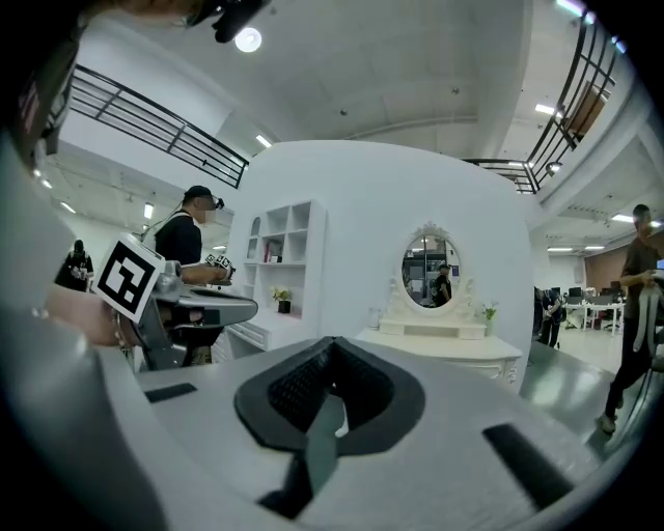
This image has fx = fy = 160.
What distance is the dressing table at (447,347) from the camera at? 0.69 meters
depth of the spot at pixel (258,210) 2.23 meters
what's the gap in depth from the spot at pixel (309,282) to the spot at pixel (255,225) 0.45 meters
How far back from the lens is the spot at pixel (425,291)? 1.09 meters
Can you measure the spot at pixel (309,282) to the dressing table at (447,347)? 1.12 meters
Distance of the spot at pixel (255,225) relative to the spot at pixel (264,161)? 1.75 meters
How far do you reckon the spot at pixel (258,210) is from the spot at pixel (221,221)? 1.31 meters
